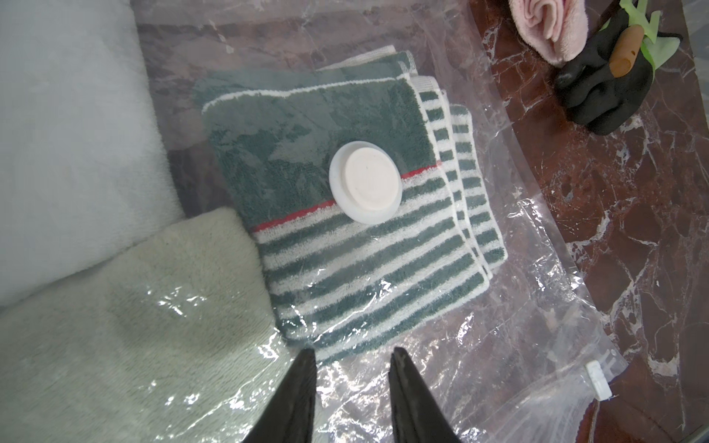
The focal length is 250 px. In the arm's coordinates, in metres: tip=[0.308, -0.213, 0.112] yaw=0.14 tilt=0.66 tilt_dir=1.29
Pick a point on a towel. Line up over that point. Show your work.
Towel: at (358, 282)
Going straight down, the gripper lands at: (323, 318)
Offset right in the picture ≈ 0.021 m
Offset up in the picture ≈ 0.020 m
Picture right, in the arm's axes = (cos(yaw), sin(yaw)) = (cos(0.14), sin(0.14)) = (0.990, 0.140)
Picture up, in the arm's axes = (-sin(yaw), cos(yaw)) = (-0.140, 0.990)
Move = offset right × picture right + offset up × picture up = 0.021 × (0.990, 0.140) + 0.020 × (-0.140, 0.990) = (0.018, 0.023) m
New position = tip + move = (0.308, -0.213) + (0.018, 0.023) = (0.326, -0.190) m
Distance to move = √(0.018² + 0.023²) = 0.029 m
Lined up already (within 0.02 m)? 0.029 ≥ 0.02, so no
